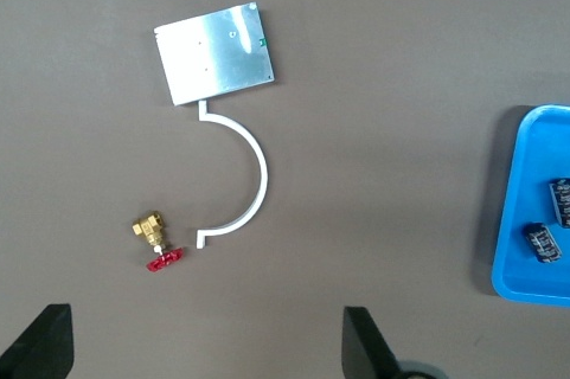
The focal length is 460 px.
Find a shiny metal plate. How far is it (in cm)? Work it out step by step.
Pixel: (215, 55)
Endpoints: (164, 66), (265, 40)
Size in the image = sqrt((265 - 164)^2 + (66 - 40)^2) = 104 px
Physical size ≈ 12.9 cm
Distance = focal length * physical size / size in the image = 460 * 12.9 / 104 = 57.1 cm
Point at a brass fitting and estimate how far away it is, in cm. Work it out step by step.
Pixel: (149, 226)
Endpoints: (145, 218), (161, 251)
Size in the image = sqrt((161 - 145)^2 + (251 - 218)^2) = 37 px
Physical size ≈ 5.0 cm
Distance = focal length * physical size / size in the image = 460 * 5.0 / 37 = 62.2 cm
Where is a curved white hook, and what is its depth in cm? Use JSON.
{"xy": [204, 116], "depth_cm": 59.3}
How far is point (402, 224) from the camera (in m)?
0.630
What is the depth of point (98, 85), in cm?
61.5
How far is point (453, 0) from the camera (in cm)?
58.7
